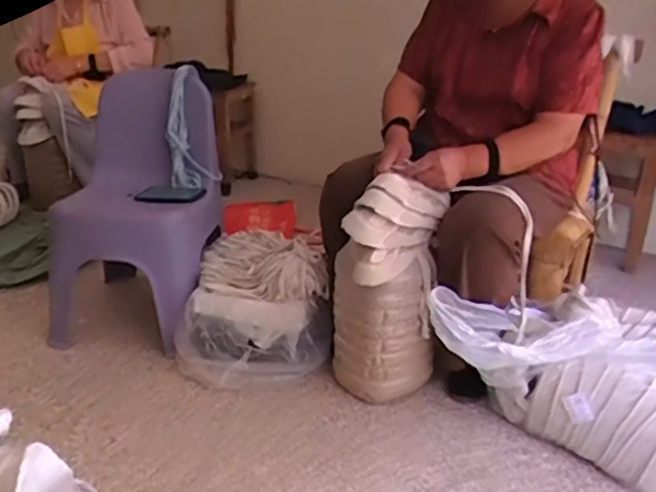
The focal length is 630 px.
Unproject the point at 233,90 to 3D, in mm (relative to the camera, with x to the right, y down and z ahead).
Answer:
(-365, -604, 2457)

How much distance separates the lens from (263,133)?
249.5 cm

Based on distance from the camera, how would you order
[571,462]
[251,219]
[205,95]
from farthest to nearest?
[251,219] > [205,95] > [571,462]

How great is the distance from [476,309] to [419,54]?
1.840 feet

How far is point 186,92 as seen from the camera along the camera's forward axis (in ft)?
4.831

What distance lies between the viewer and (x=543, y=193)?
1250 millimetres

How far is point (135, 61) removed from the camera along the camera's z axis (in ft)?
7.004

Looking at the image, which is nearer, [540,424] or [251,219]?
[540,424]

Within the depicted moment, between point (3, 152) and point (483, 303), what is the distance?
1.793 m

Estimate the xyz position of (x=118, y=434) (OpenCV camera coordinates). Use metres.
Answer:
(-0.389, 0.350, 1.176)

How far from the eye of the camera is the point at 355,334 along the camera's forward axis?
4.044 feet

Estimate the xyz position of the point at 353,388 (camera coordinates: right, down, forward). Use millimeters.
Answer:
(52, 292, 1294)

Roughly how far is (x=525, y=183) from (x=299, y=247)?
1.566 feet

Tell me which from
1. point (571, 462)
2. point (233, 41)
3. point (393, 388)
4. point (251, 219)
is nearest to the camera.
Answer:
point (571, 462)

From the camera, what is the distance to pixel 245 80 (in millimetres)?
2458

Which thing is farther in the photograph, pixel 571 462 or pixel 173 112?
pixel 173 112

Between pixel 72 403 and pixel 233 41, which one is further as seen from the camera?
pixel 233 41

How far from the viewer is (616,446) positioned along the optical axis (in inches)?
43.43

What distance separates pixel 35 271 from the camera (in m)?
1.793

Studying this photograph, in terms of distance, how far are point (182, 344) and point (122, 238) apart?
26.1cm

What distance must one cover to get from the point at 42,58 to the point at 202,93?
89.8 centimetres

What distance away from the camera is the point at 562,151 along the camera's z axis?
1.217m

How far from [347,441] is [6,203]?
4.791 feet
